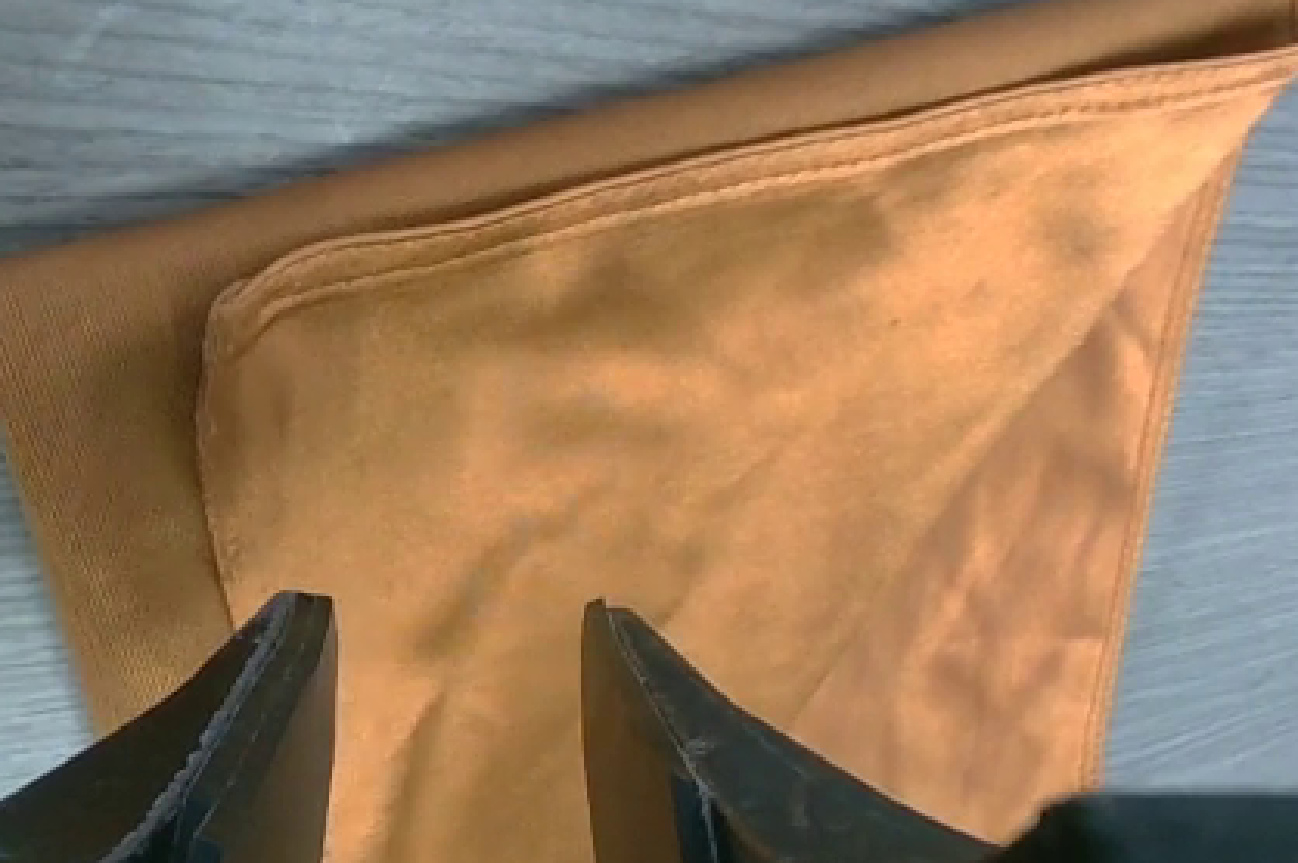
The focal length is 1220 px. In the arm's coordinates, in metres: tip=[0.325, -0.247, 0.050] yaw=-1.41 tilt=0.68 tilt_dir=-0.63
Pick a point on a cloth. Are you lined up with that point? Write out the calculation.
Cloth: pixel (784, 361)
Going straight down, the gripper lands at: (346, 525)
Error right in the picture: about 0.081 m
Error up in the picture: about 0.012 m
Picture right, in the arm's axes = (cos(yaw), sin(yaw)) = (cos(-1.41), sin(-1.41)) = (0.160, -0.987)
Picture up, in the arm's axes = (-sin(yaw), cos(yaw)) = (0.987, 0.160)
Move = error right * picture right + error up * picture up = 0.081 * (0.160, -0.987) + 0.012 * (0.987, 0.160) = (0.025, -0.078) m
Target = tip + move = (0.325, -0.247) + (0.025, -0.078) = (0.350, -0.325) m
Distance to move = sqrt(0.025^2 + (-0.078)^2) = 0.082 m
Lined up (within 0.02 m)? 0.082 >= 0.02, so no
